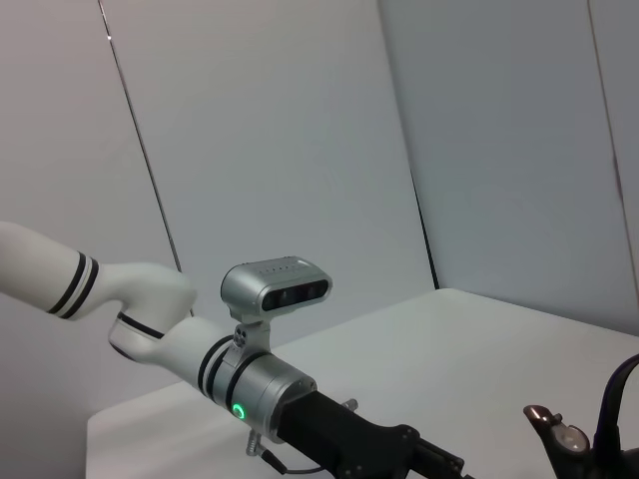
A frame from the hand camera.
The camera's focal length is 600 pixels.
Pick the nearer of the spot at pixel 334,386 and the spot at pixel 330,77.
It looks like the spot at pixel 334,386 is nearer.
